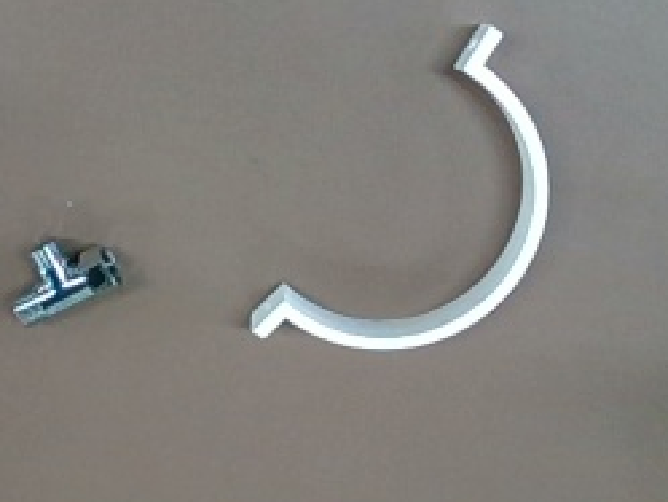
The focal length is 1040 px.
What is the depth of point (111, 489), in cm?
58.3
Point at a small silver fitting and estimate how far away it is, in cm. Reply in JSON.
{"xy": [68, 280], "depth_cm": 53.6}
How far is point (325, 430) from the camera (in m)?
0.57
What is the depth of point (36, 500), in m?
0.59
